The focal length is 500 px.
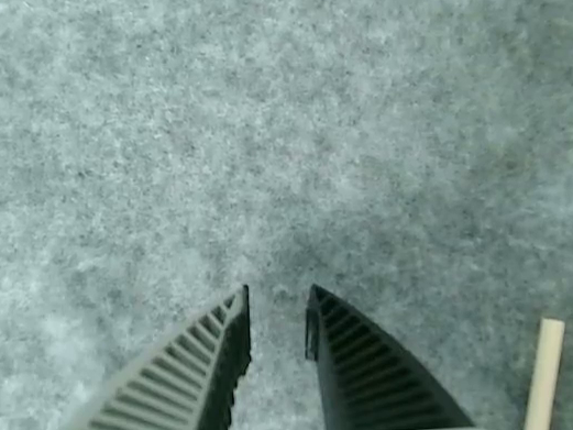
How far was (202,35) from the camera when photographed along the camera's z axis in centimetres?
14.7

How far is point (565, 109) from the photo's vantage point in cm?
13.6

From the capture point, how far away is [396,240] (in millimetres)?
140

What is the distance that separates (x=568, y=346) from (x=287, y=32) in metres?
0.12

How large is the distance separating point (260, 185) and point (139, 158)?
0.120 ft

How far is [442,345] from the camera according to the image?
0.451 feet

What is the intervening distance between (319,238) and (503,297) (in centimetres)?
5.4

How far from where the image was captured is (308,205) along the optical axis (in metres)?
0.14

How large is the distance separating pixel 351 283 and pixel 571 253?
0.06 meters

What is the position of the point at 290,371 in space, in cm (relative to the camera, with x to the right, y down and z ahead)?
(0.1, 4.5, 14.3)

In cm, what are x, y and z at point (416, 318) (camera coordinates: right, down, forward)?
(3.7, 2.9, 13.9)

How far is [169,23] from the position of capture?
0.15 m

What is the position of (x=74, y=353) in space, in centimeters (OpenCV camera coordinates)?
(-6.3, 4.1, 14.9)

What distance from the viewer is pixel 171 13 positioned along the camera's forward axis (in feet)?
0.48

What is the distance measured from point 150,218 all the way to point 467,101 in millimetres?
97

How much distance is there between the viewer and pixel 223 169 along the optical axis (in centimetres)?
14.5

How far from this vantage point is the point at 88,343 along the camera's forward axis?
14.9cm

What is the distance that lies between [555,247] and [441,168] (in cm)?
3.8
